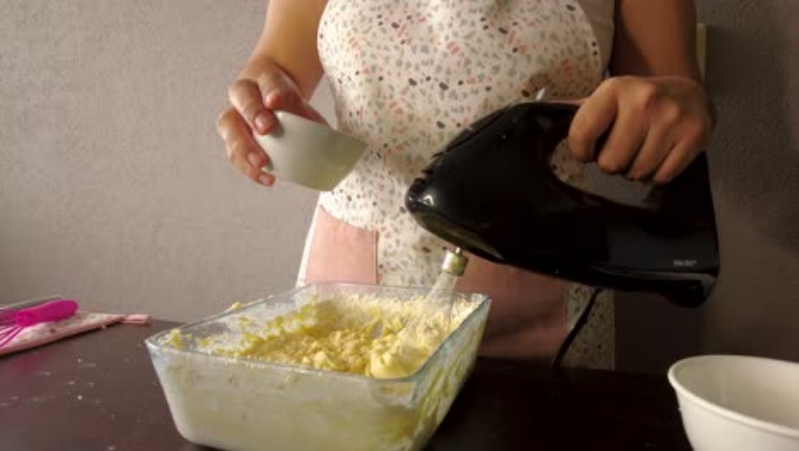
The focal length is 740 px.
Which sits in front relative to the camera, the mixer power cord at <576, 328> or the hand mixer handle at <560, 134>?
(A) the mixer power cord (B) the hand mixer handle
B
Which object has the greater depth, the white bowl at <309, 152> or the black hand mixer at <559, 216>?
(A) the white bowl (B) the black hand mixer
A
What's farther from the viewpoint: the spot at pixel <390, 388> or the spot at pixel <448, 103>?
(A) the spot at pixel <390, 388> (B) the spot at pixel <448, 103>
B
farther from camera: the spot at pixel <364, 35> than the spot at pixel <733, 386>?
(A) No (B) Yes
B
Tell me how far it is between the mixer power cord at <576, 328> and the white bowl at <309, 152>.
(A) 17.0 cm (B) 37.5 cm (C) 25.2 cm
C
